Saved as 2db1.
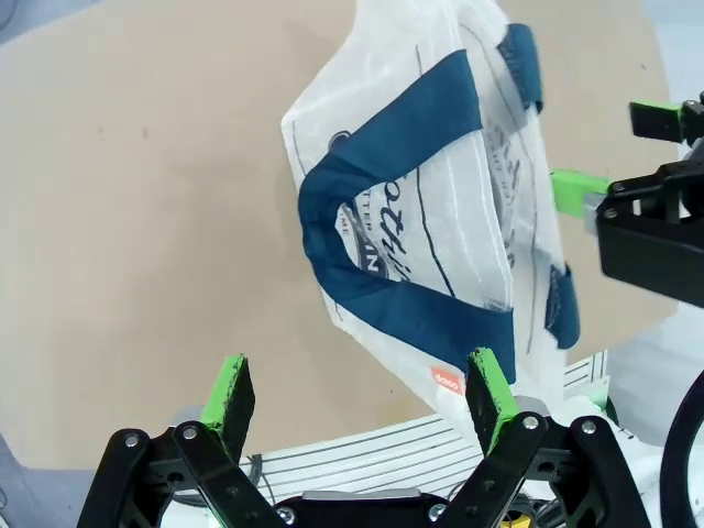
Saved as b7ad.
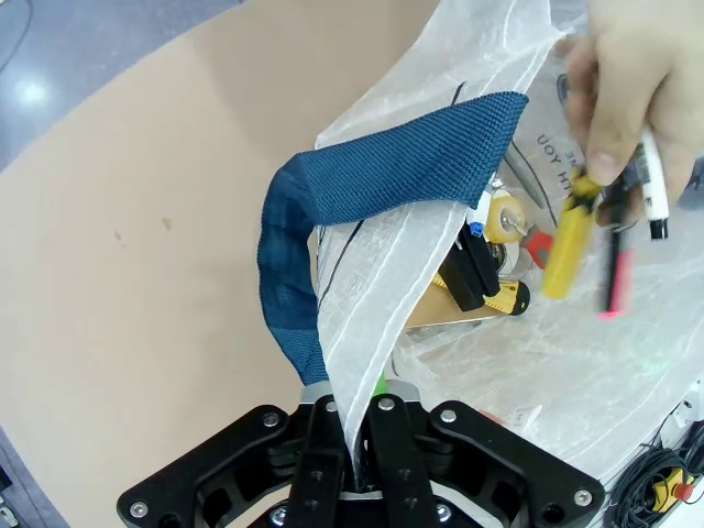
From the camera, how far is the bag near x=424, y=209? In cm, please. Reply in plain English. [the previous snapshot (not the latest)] Depth: 20.6 cm.
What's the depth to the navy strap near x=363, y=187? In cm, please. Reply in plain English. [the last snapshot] Looks like 12.6 cm.
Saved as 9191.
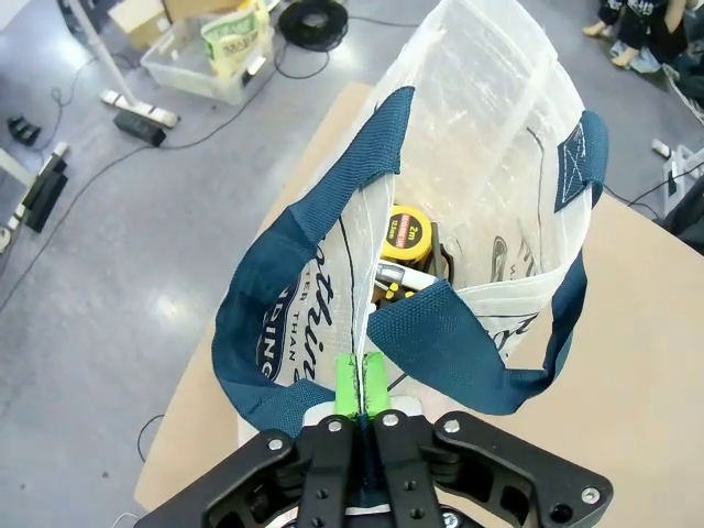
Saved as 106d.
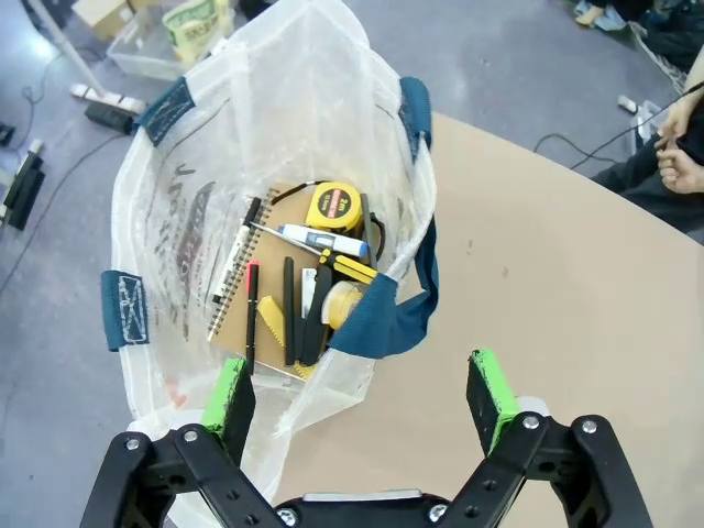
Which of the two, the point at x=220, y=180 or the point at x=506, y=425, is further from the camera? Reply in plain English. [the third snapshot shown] the point at x=220, y=180
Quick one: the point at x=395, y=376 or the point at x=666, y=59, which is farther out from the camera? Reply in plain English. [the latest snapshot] It's the point at x=666, y=59.
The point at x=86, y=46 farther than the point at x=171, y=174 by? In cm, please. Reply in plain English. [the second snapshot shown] 86.6 cm, approximately.
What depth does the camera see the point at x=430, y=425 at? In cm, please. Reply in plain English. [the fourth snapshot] That's 44.5 cm.
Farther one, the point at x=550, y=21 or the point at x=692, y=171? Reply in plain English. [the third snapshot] The farther one is the point at x=550, y=21.
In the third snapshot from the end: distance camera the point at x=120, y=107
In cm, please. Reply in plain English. That's 37.1 cm.
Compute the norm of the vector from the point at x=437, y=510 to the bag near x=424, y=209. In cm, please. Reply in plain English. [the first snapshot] Around 15.7 cm, point to point.
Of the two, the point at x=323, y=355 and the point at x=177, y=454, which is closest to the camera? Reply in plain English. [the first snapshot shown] The closer one is the point at x=177, y=454.
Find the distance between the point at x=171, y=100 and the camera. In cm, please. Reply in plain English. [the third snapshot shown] I'd estimate 154.5 cm.
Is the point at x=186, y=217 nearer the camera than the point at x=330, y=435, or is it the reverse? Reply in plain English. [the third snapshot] The closer one is the point at x=330, y=435.
